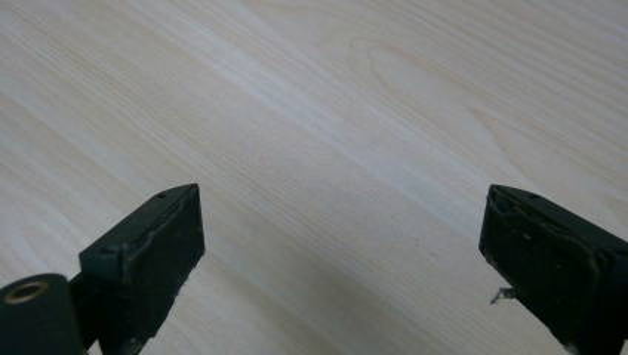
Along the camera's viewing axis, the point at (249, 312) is 6 in out.
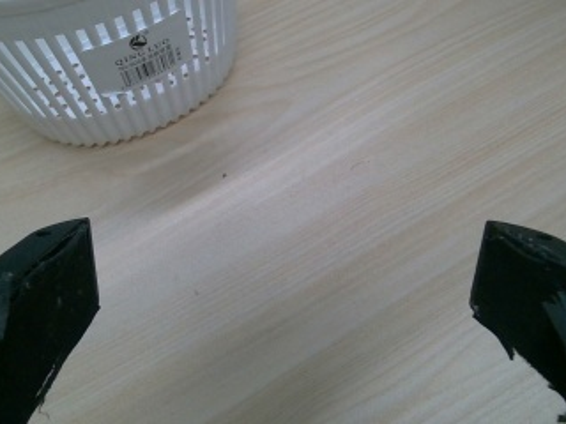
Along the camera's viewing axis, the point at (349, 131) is 9 in out.
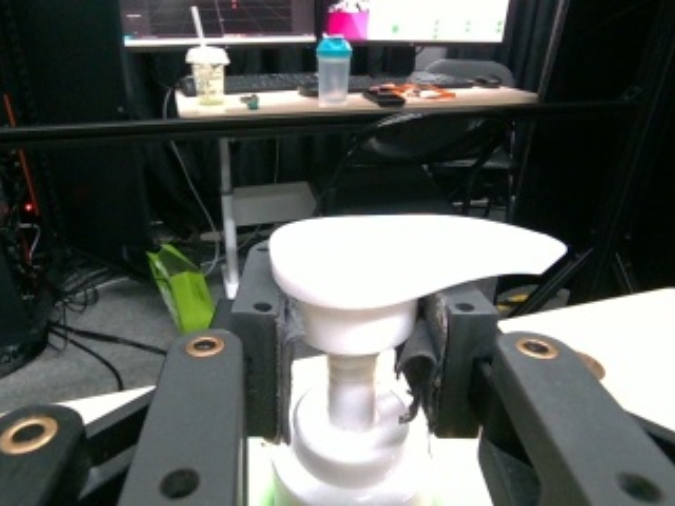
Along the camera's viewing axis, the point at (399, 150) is 47 in out.
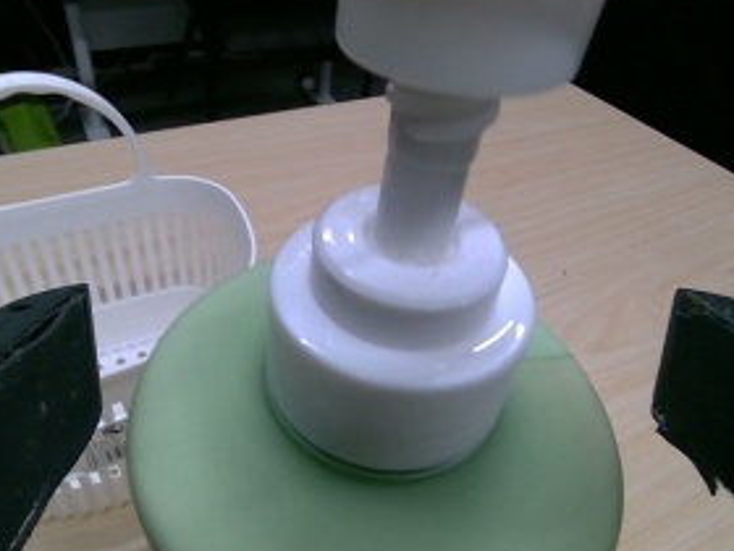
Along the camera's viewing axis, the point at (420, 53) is 2 in out.
